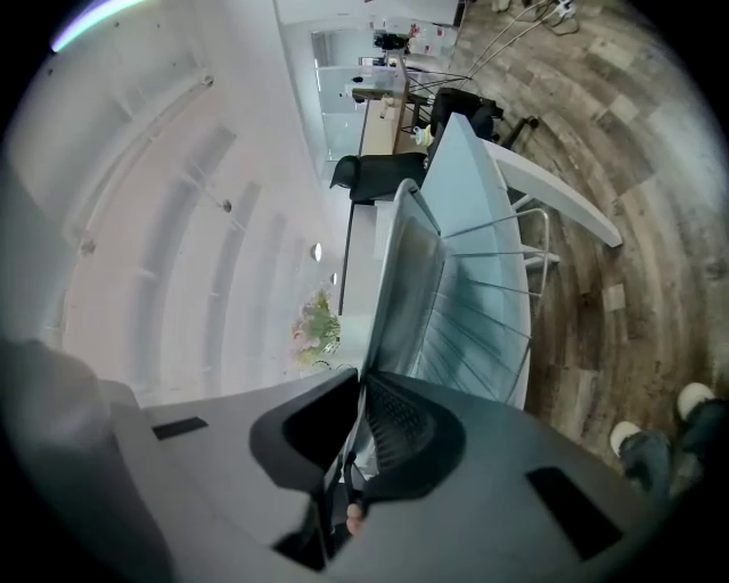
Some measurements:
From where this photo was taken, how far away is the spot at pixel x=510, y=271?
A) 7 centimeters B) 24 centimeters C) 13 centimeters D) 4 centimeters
C
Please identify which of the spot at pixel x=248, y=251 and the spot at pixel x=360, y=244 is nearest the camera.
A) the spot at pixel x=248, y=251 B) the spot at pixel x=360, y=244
B
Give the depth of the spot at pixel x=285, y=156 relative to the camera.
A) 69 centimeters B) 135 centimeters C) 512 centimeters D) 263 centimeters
D
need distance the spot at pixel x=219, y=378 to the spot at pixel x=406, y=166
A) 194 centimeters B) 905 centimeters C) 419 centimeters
C
